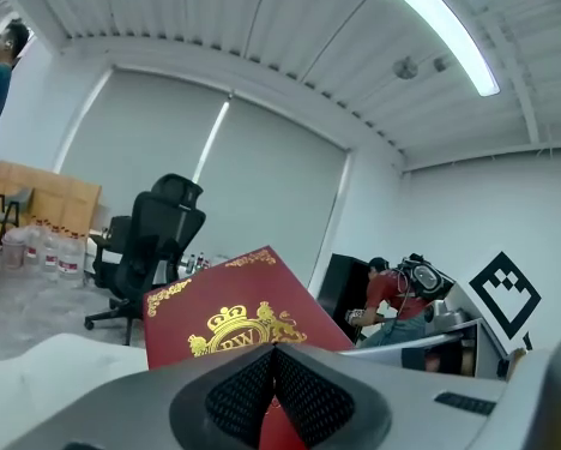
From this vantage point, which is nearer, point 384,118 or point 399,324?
point 399,324

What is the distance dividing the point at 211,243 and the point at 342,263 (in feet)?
4.843

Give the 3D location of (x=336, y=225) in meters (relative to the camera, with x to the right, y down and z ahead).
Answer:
(0.745, -0.009, 2.400)

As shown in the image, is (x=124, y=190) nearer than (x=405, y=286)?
No

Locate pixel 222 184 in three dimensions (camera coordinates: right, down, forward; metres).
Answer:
(-0.678, -0.491, 2.090)

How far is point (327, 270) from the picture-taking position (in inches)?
80.09

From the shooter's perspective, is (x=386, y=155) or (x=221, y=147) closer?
(x=221, y=147)

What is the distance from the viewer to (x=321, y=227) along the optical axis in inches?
98.44

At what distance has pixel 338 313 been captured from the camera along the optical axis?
165.3cm

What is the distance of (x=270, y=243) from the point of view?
2.256 m

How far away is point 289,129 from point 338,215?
133.8 cm

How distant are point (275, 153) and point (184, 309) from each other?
236.9cm

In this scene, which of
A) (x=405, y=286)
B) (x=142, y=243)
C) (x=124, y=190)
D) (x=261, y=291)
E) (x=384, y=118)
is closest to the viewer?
(x=261, y=291)

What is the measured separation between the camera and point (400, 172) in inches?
108.74

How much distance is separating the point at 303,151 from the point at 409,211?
1.849 metres

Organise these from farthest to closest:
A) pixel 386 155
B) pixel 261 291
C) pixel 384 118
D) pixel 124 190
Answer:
1. pixel 386 155
2. pixel 384 118
3. pixel 124 190
4. pixel 261 291

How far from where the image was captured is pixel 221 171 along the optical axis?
2.092 meters

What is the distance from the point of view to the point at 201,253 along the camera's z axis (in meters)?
1.958

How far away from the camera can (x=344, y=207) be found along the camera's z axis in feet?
7.804

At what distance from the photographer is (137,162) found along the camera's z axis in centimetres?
175.0

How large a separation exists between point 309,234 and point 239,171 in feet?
3.996

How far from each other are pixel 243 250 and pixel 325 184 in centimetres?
143.7

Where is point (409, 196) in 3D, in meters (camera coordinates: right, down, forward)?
(2.063, -0.513, 2.629)
